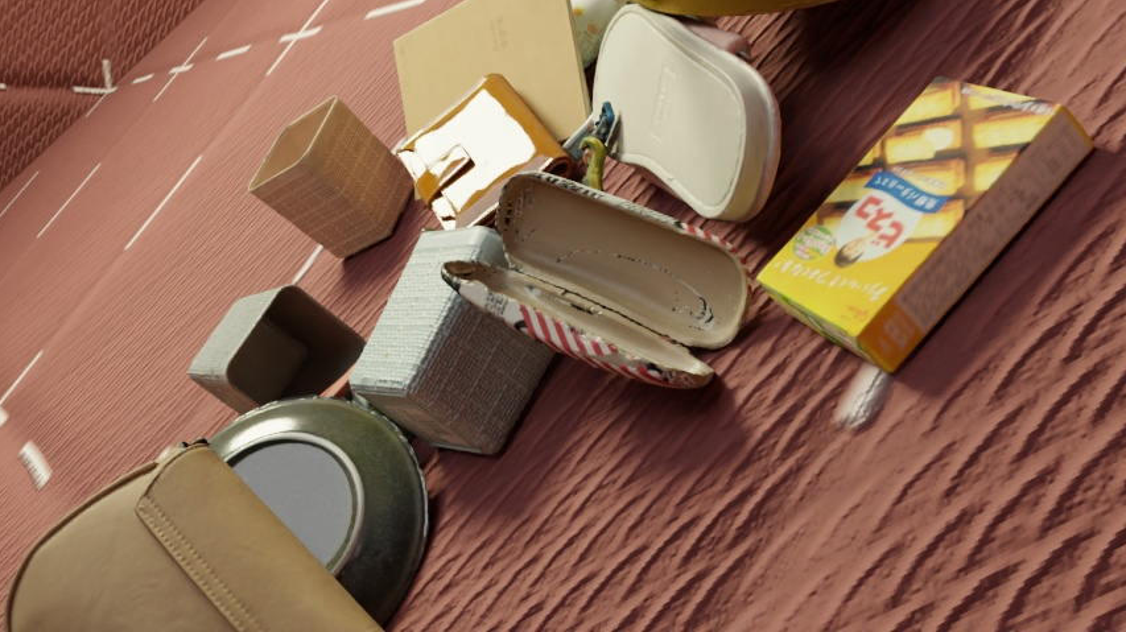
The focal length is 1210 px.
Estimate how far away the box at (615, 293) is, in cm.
64.7
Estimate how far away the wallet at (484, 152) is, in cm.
91.9
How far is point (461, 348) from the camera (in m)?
0.698
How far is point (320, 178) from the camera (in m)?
1.040
